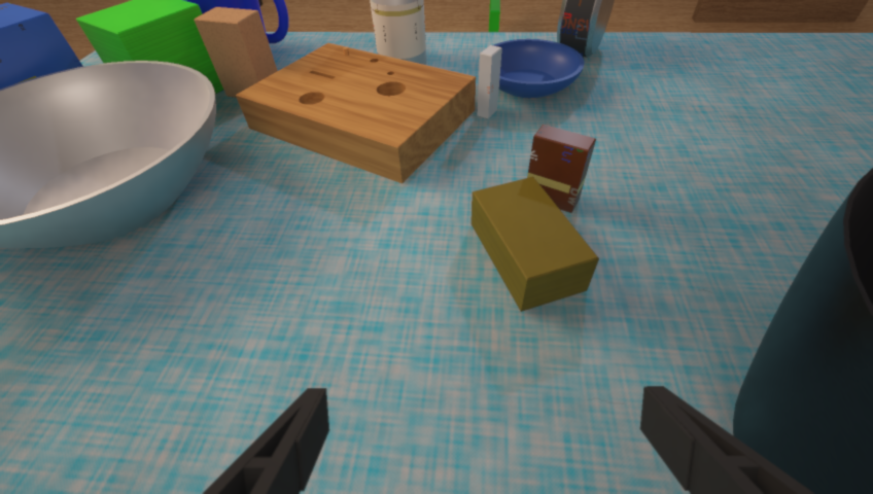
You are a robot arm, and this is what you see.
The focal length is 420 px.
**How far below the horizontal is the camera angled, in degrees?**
47

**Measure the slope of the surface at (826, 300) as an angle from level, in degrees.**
85

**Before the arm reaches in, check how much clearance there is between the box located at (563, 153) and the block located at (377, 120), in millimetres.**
84

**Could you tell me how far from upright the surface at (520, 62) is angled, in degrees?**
51

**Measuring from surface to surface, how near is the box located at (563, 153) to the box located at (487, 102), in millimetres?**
94

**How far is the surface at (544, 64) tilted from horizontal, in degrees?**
38

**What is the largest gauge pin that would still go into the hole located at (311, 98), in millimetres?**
21

